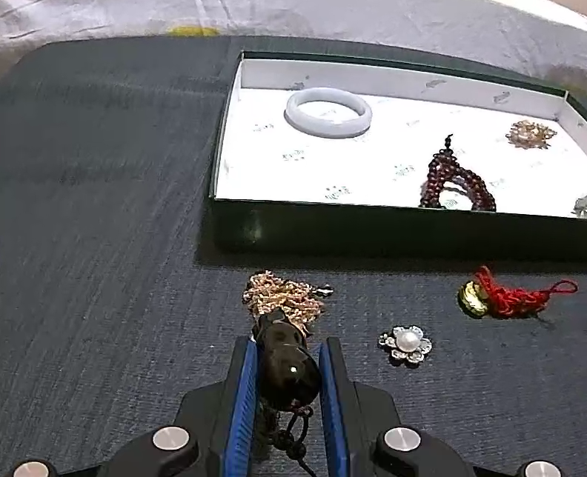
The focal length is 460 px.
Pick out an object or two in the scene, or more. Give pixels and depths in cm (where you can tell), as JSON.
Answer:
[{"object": "black gourd pendant", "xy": [283, 367], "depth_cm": 11.6}, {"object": "dark red bead string", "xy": [459, 177]}, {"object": "pearl flower brooch", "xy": [406, 344], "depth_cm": 19.8}, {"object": "pale bangle", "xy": [327, 114]}, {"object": "green tray", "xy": [438, 244], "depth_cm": 23.8}]

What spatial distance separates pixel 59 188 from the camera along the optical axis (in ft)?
0.880

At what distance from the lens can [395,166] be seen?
311 millimetres

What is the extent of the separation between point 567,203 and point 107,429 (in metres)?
0.331

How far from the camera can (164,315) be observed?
206mm

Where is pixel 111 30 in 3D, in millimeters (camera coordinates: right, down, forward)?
(-259, -298, 569)

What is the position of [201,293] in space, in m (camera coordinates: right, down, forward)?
(-0.045, 0.027, 0.218)

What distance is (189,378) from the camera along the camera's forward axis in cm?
18.4

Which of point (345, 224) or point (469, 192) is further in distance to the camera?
point (469, 192)

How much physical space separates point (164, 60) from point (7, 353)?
372mm

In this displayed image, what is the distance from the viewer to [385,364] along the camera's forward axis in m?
0.197

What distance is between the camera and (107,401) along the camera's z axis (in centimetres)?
17.1

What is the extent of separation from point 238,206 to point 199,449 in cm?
15.0

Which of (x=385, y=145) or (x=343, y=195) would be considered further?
(x=385, y=145)

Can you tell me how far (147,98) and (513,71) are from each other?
50.4cm

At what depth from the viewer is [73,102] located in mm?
351

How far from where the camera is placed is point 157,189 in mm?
273

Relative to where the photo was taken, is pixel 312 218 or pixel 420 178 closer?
pixel 312 218
